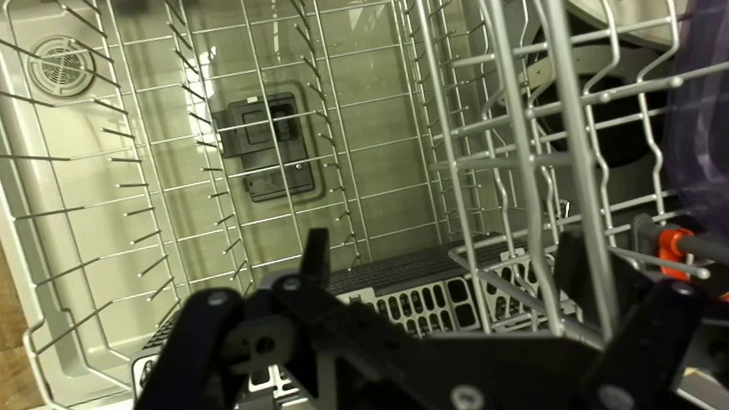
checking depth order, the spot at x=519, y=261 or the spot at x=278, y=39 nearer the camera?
The spot at x=519, y=261 is the nearer one.
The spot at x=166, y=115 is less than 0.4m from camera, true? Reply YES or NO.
NO
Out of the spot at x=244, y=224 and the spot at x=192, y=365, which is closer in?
The spot at x=192, y=365 is closer.
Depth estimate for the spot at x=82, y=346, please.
The spot at x=82, y=346 sits about 0.555m away.
